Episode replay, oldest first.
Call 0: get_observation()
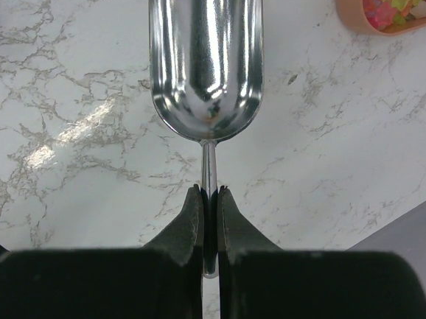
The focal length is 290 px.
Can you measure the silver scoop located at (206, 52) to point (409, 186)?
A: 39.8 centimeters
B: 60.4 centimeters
A
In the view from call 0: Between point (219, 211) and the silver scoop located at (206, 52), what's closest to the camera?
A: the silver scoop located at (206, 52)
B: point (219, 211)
B
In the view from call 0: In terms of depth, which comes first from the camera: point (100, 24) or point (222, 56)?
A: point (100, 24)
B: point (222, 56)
B
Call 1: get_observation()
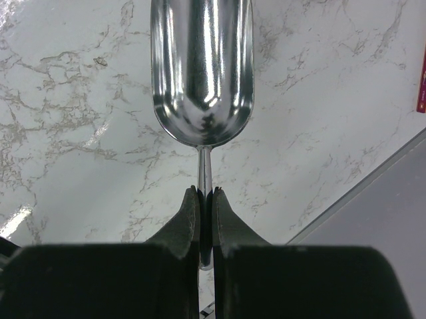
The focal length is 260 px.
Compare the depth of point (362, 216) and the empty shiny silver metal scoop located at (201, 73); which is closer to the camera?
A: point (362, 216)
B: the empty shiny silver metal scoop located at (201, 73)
B
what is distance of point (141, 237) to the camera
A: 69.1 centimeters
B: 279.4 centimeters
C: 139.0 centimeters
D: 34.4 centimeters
D
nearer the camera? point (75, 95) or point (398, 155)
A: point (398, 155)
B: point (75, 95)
B
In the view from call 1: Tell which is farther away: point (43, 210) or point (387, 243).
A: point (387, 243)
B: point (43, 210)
A
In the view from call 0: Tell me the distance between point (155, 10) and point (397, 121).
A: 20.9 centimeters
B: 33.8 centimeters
B
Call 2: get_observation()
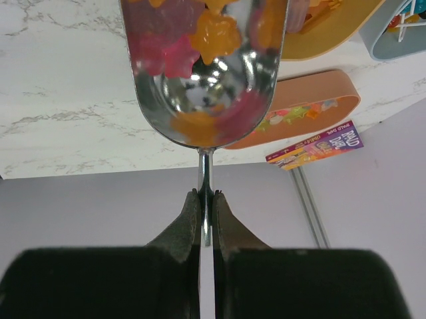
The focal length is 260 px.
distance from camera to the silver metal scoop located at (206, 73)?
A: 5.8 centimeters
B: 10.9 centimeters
B
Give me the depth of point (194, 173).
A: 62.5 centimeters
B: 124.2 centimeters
A
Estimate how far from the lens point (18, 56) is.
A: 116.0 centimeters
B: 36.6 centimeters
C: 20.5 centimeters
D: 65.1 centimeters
C
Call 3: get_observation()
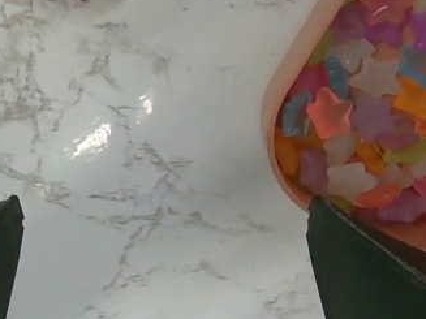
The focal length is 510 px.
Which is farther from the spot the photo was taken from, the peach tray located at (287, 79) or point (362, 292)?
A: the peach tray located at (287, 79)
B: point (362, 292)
A
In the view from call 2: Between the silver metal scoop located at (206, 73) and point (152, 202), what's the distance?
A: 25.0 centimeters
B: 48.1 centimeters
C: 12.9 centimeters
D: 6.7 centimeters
B
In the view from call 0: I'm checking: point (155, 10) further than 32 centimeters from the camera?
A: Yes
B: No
B
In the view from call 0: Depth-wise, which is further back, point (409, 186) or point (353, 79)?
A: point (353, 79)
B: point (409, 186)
B
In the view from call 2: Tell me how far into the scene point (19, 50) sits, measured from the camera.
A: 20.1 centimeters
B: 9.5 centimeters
A
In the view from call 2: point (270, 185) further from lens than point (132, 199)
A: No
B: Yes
B
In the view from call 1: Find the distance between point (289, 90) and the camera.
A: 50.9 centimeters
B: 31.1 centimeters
B
